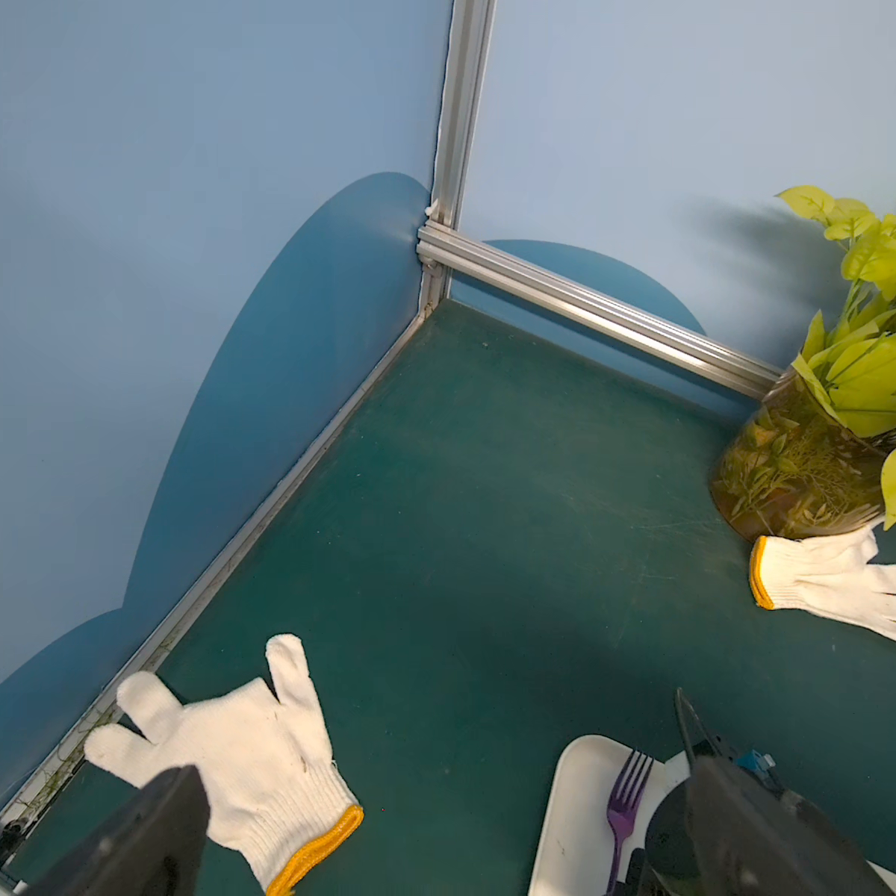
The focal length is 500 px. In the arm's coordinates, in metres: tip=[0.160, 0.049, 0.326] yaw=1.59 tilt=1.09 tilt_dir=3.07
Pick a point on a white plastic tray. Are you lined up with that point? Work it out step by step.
White plastic tray: pixel (573, 850)
Where the gripper would land if lowered vertically: (375, 838)
Gap right in the image ≈ 0.144 m
Gap up in the image ≈ -0.007 m
Image right, in the arm's axes = (cos(yaw), sin(yaw)) = (cos(1.59), sin(1.59)) = (-0.019, 1.000)
Image up, in the arm's axes = (-sin(yaw), cos(yaw)) = (-1.000, -0.019)
Move = gap right × image right + gap up × image up = 0.144 × (-0.019, 1.000) + (-0.007) × (-1.000, -0.019) = (0.004, 0.144) m
Goal = tip + move = (0.160, 0.049) + (0.004, 0.144) = (0.164, 0.193) m
Length of the move = √(0.004² + 0.144²) = 0.144 m
Lined up (within 0.02 m)? 0.144 ≥ 0.02, so no
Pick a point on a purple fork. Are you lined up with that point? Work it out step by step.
Purple fork: pixel (623, 800)
Where the gripper would land if lowered vertically: (375, 838)
Gap right in the image ≈ 0.184 m
Gap up in the image ≈ 0.022 m
Image right, in the arm's axes = (cos(yaw), sin(yaw)) = (cos(1.59), sin(1.59)) = (-0.019, 1.000)
Image up, in the arm's axes = (-sin(yaw), cos(yaw)) = (-1.000, -0.019)
Move = gap right × image right + gap up × image up = 0.184 × (-0.019, 1.000) + 0.022 × (-1.000, -0.019) = (-0.025, 0.184) m
Goal = tip + move = (0.160, 0.049) + (-0.025, 0.184) = (0.135, 0.233) m
Length of the move = √((-0.025)² + 0.184²) = 0.186 m
Lined up (within 0.02 m)? 0.186 ≥ 0.02, so no
